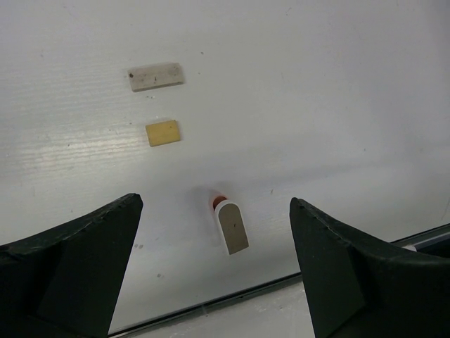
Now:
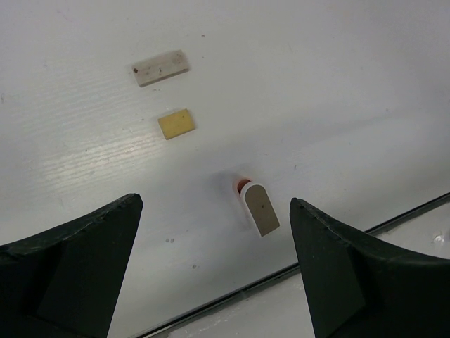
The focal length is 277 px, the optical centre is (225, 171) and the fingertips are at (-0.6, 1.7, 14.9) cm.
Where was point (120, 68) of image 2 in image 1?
[116, 71]
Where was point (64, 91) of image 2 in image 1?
[56, 83]
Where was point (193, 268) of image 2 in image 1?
[158, 277]
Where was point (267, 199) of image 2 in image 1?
[240, 219]
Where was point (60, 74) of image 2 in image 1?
[55, 66]
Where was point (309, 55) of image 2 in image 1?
[299, 87]
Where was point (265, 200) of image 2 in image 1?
[238, 219]
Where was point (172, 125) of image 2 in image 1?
[159, 133]
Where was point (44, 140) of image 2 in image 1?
[27, 128]
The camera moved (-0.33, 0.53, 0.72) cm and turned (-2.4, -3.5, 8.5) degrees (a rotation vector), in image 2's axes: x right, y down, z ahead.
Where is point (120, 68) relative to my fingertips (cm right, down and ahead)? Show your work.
In image 1: (116, 71)
Lens distortion: small
Corrected for the turn = (116, 71) rotated by (2.4, 3.5, -8.5) degrees = (119, 76)
Disparity in y = 76 − 68 = 8 px, too small to triangulate
Estimated depth ≈ 27.8 cm
Right of the camera = (x − centre x) × depth ÷ focal length = (120 − 225) × 27.8 ÷ 277 = -10.5 cm
Down from the camera = (y − centre y) × depth ÷ focal length = (68 − 171) × 27.8 ÷ 277 = -10.3 cm
From the fingertips = (right, down, depth) − fingertips = (-10.5, -10.3, 27.8) − (-0.6, 1.7, 14.9) = (-9.9, -12.0, 12.9) cm
Is that point where the fingertips would close? no
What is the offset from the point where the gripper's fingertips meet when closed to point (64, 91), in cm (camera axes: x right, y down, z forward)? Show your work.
In image 1: (56, 83)
Lens distortion: small
Corrected for the turn = (56, 83) rotated by (2.4, 3.5, -8.5) degrees = (65, 98)
Disparity in y = 98 − 91 = 7 px, too small to triangulate
Estimated depth ≈ 26.8 cm
Right of the camera ≈ -15.7 cm
Down from the camera ≈ -7.9 cm
From the fingertips = (right, down, depth) − fingertips = (-15.7, -7.9, 26.8) − (-0.6, 1.7, 14.9) = (-15.1, -9.6, 11.9) cm
Is that point where the fingertips would close? no
